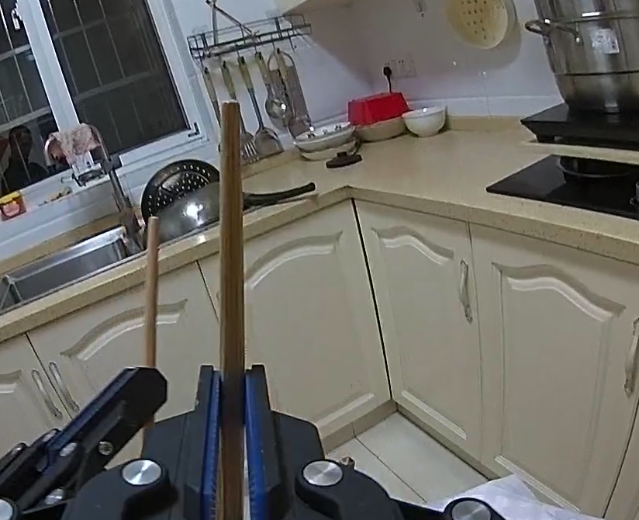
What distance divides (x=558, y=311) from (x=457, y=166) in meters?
0.485

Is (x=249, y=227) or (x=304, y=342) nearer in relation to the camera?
(x=249, y=227)

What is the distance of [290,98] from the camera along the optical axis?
1677 millimetres

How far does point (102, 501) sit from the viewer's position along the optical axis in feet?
0.210

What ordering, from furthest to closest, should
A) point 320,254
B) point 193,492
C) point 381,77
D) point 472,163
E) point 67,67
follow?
point 381,77, point 67,67, point 320,254, point 472,163, point 193,492

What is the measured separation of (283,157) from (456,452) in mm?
1134

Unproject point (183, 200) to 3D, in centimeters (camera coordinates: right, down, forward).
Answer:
(-35.1, -15.6, 120.7)

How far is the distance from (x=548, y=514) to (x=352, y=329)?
39.22 inches

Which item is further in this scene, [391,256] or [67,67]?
[67,67]

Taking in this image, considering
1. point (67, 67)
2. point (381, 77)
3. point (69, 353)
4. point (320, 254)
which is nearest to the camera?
point (69, 353)

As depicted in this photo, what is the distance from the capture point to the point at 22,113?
132.7 centimetres

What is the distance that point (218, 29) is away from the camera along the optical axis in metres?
1.505

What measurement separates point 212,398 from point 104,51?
166.1cm

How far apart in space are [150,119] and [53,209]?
466mm

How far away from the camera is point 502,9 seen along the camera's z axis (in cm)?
114.3

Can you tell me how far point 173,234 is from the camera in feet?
3.813

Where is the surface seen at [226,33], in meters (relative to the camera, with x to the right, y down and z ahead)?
(-0.299, -0.792, 1.523)

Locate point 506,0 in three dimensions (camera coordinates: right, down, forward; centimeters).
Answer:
(55.3, -70.7, 112.6)

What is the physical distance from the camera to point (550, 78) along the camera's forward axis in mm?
1156

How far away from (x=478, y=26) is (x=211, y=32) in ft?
2.918

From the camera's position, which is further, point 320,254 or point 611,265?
point 320,254

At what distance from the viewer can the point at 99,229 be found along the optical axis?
1416mm

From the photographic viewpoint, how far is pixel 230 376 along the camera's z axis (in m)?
0.116
